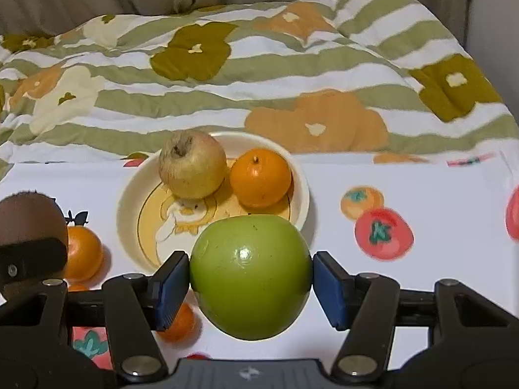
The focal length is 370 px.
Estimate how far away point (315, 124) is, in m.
0.738
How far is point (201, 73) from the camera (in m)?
0.931
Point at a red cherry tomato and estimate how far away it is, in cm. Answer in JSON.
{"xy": [383, 234], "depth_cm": 34.3}
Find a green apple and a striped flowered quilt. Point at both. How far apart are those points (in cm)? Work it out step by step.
Green apple: at (248, 263), depth ≈ 12.4 cm
Striped flowered quilt: at (358, 69), depth ≈ 79.4 cm
Gap across the image ≈ 37.0 cm
Depth gap = 79.4 − 12.4 = 67.0 cm
Total distance = √(gap across the image² + depth gap²) = √(37.0² + 67.0²) = 76.5 cm
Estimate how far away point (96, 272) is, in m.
0.346
